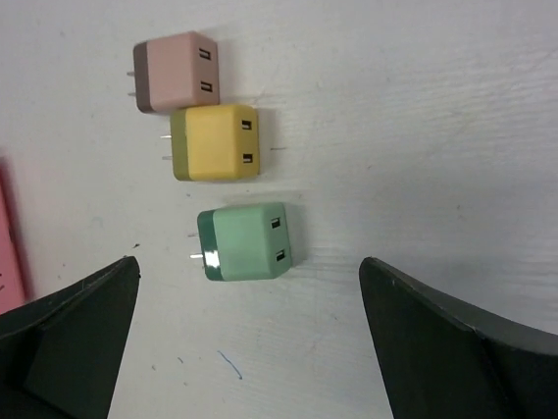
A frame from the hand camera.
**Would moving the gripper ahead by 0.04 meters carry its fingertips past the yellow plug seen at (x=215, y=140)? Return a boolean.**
false

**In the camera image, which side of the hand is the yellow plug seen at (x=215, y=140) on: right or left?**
left

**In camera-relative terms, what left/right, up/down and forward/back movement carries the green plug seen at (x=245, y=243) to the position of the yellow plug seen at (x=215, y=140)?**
left by 0.016 meters / up by 0.054 meters / back by 0.000 meters

